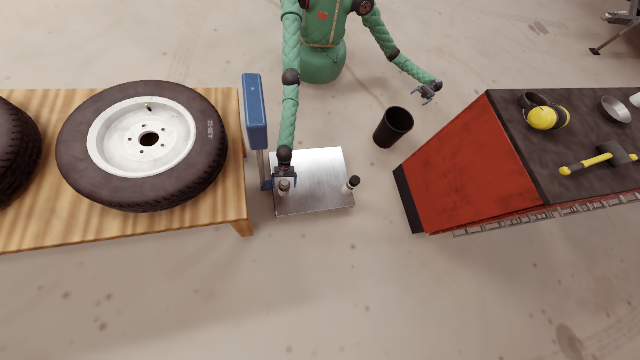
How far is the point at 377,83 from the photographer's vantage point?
2.059 metres

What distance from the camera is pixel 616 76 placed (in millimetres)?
2888

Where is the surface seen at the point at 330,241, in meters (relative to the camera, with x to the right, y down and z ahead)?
(0.067, 0.392, 1.453)

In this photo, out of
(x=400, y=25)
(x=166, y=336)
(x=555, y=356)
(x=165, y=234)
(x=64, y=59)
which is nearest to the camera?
(x=166, y=336)

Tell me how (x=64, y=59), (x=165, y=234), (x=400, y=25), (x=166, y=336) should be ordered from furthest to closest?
(x=400, y=25), (x=64, y=59), (x=165, y=234), (x=166, y=336)

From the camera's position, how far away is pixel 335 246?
56.95 inches

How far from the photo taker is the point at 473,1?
2933 mm

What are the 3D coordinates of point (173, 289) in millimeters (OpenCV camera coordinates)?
(-777, 581, 1207)

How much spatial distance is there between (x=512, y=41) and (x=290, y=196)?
334.0cm

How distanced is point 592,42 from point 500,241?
363.5 centimetres

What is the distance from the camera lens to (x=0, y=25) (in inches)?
62.67

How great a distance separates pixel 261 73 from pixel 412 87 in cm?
136.7

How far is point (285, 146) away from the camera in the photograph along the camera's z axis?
119.0 cm

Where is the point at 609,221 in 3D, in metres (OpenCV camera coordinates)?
(2.482, 0.356, 1.951)

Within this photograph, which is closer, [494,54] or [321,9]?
[321,9]

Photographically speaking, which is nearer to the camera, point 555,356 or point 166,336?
point 166,336

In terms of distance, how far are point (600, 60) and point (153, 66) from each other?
510.7cm

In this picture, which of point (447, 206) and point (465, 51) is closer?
point (447, 206)

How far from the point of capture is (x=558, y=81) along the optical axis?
8.549ft

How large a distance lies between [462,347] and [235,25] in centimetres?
292.3

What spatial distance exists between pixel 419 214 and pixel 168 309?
1521mm

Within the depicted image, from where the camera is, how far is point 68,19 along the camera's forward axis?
5.618 ft

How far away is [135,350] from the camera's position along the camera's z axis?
109.0 cm
